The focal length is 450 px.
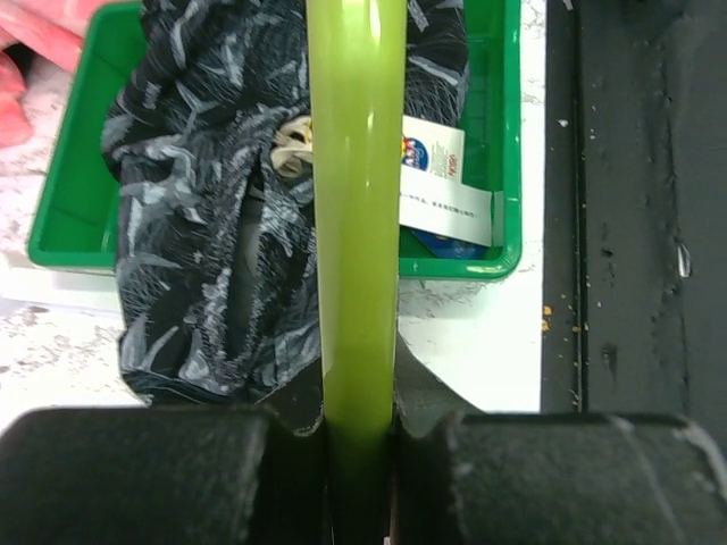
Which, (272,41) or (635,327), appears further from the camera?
(272,41)

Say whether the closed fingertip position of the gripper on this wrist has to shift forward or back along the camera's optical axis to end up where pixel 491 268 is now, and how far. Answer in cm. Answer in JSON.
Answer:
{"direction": "forward", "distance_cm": 11.9}

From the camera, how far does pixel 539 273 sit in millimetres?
327

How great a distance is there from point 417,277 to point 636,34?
27.8 cm

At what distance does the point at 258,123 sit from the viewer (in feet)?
1.093

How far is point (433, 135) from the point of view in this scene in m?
0.326

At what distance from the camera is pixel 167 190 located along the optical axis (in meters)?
0.324

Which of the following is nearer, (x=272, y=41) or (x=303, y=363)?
(x=303, y=363)

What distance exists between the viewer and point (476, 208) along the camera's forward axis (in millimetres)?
333

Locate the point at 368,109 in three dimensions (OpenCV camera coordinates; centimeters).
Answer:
(0.0, -2.1, 5.6)

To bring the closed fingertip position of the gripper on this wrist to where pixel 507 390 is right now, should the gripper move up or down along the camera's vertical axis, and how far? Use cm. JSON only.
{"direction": "down", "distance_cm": 6.2}

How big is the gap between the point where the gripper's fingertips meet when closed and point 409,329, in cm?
18.7

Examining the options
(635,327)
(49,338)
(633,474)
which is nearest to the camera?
(633,474)

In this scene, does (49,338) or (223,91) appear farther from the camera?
(49,338)

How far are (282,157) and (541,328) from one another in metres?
0.219

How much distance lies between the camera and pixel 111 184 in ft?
1.347

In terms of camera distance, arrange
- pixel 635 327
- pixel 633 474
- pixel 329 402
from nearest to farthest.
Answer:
pixel 633 474 → pixel 329 402 → pixel 635 327

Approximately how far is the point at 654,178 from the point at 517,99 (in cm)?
12.2

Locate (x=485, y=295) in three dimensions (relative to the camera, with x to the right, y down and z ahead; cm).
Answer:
(8.5, 1.6, 32.9)

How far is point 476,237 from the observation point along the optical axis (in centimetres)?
32.6

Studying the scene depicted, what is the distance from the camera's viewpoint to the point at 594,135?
342 millimetres

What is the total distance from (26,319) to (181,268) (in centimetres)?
21.8

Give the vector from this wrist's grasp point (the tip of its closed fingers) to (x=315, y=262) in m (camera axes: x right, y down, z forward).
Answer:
(-0.032, -0.026, 0.125)

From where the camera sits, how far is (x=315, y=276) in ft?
0.905

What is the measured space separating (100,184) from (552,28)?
1.395 feet

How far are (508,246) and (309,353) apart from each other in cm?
13.8

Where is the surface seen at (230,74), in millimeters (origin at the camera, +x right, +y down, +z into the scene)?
(-113, -162, 358)
